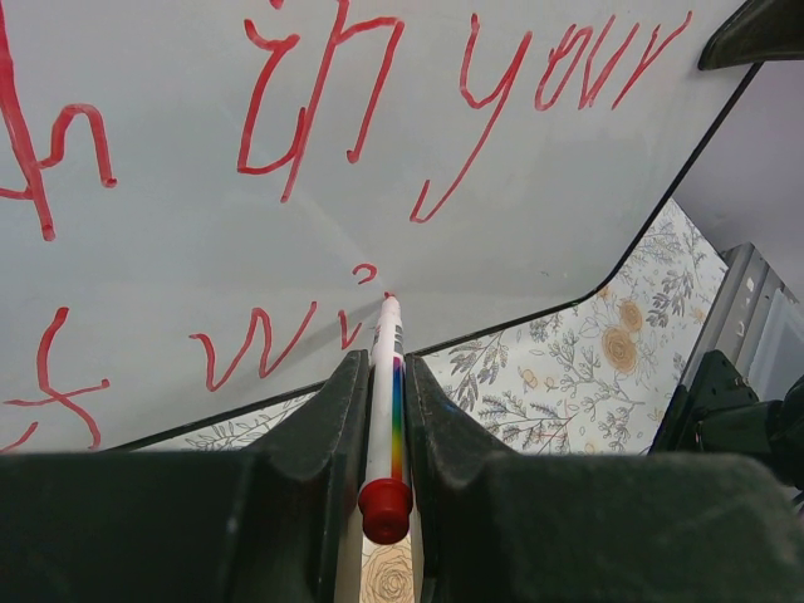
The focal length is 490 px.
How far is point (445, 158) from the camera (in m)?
0.17
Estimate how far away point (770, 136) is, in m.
0.50
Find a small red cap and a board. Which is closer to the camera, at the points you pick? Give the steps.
Small red cap: pixel (386, 499), depth ≈ 8.7 cm
Board: pixel (228, 172), depth ≈ 13.3 cm
Comparison: 8.7 < 13.3
Closer: small red cap
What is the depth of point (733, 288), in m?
0.53
